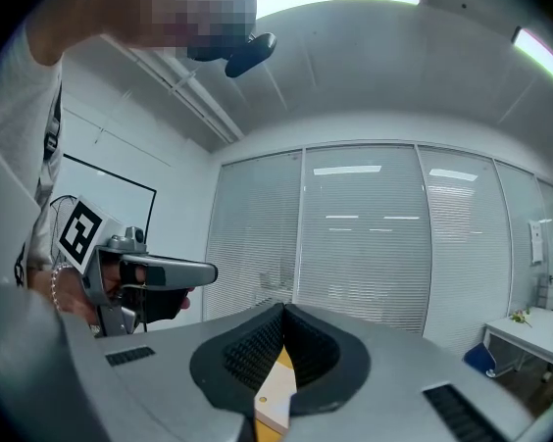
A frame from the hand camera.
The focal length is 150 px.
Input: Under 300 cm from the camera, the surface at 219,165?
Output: Yes
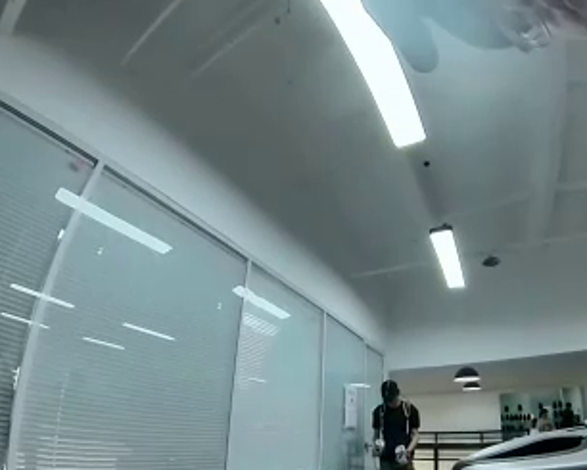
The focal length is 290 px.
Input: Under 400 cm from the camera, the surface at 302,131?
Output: Yes
